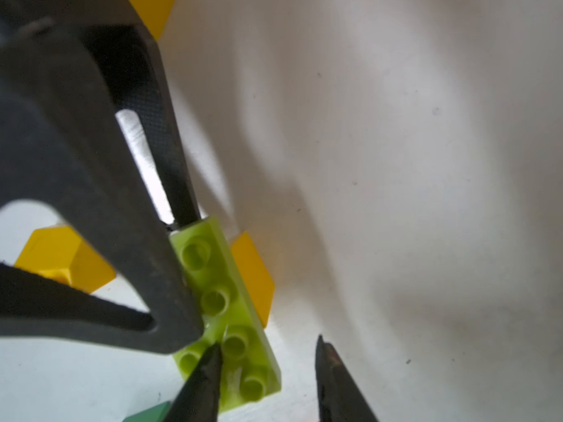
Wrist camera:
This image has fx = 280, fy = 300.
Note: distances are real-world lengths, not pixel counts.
| d(point <237, 202>, point <393, 263>) | 8.2 centimeters |
| lens-to-point <302, 330> distance | 15.0 centimeters |
| point <202, 164> range from camera | 13.7 centimeters |
| range to point <399, 126> | 13.3 centimeters |
| point <220, 115> → point <399, 126> length | 8.4 centimeters |
| point <472, 172> depth from viewpoint | 13.6 centimeters |
